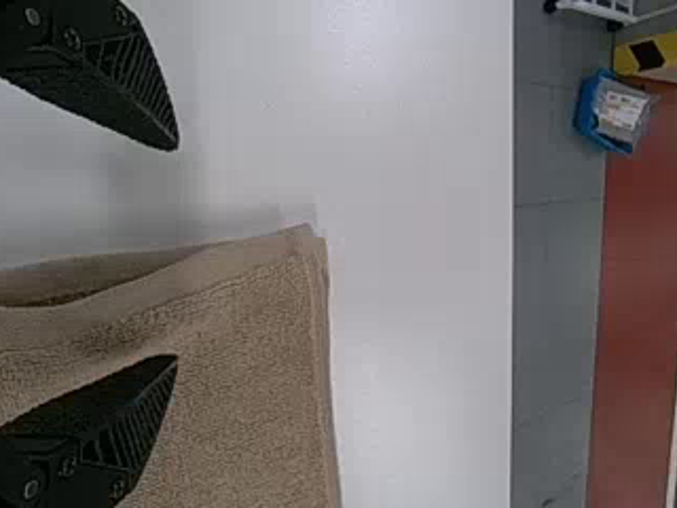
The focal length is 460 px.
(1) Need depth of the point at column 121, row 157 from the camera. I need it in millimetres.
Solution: Maybe 201 mm.
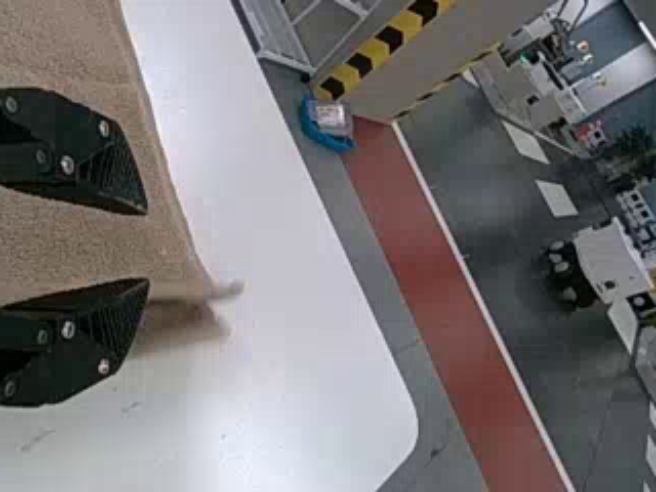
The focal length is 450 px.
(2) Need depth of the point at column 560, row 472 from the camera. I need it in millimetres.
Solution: Maybe 2680 mm.
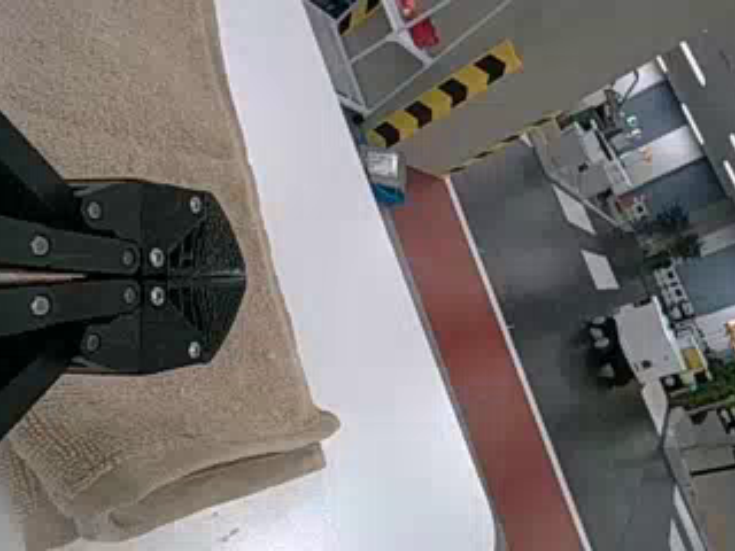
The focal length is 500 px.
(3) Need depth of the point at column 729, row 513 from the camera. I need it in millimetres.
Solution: Maybe 7221 mm.
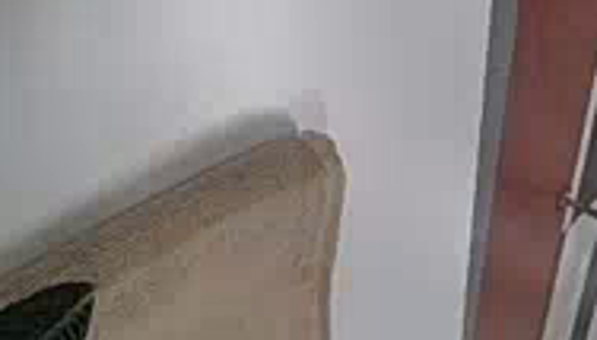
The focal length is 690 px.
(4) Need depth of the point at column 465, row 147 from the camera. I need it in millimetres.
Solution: Maybe 510 mm.
